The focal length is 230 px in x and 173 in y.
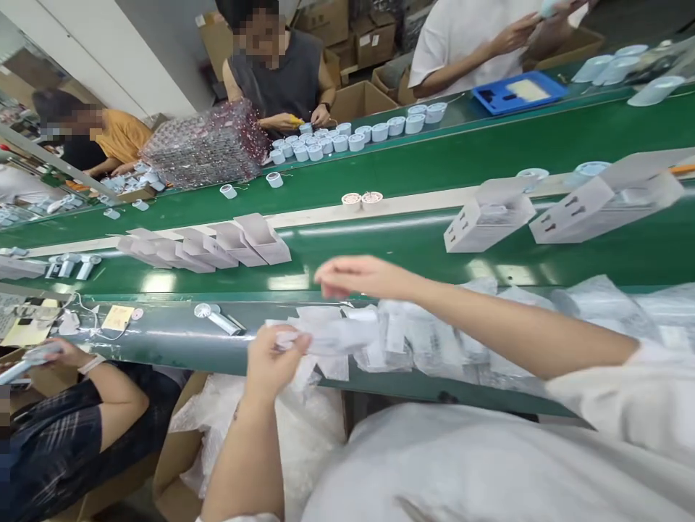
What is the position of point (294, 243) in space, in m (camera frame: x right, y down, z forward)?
(-0.161, -0.070, 0.701)

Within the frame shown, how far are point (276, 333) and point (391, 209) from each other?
598mm

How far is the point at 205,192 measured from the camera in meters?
0.95

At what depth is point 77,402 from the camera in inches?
17.17

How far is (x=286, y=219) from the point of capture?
73.5 cm

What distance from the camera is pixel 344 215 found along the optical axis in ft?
2.47

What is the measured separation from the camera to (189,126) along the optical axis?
0.78 m

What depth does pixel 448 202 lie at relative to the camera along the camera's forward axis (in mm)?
728

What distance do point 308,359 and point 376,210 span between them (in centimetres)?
57.1

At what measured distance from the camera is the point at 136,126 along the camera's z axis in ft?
3.12

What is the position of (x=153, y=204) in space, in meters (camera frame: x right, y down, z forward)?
(-0.992, -0.401, 0.956)

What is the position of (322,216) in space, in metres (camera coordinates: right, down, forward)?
(-0.081, -0.188, 0.741)

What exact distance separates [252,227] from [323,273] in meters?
0.33

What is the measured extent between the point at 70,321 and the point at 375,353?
45.97 inches

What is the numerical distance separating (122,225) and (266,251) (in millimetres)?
1236

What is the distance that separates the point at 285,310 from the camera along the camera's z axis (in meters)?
0.61

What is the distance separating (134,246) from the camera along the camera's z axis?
57.0 centimetres

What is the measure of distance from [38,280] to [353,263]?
1684mm
